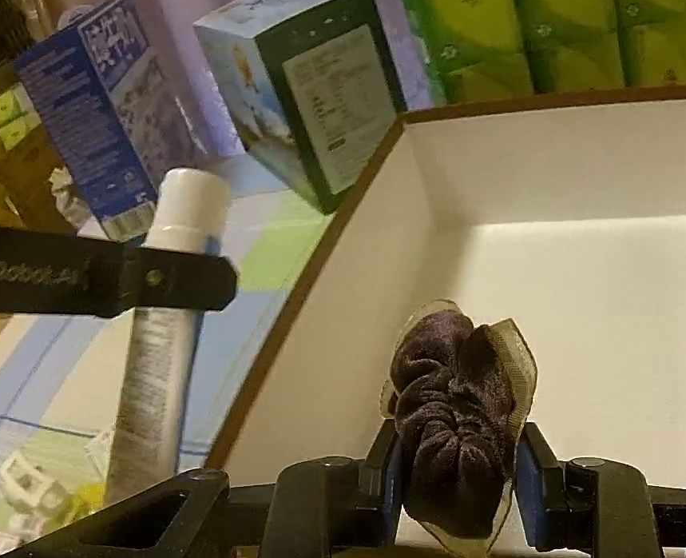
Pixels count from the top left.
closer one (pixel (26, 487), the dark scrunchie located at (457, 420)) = dark scrunchie located at (457, 420)
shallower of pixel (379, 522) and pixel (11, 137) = pixel (379, 522)
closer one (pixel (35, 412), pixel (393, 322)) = pixel (393, 322)
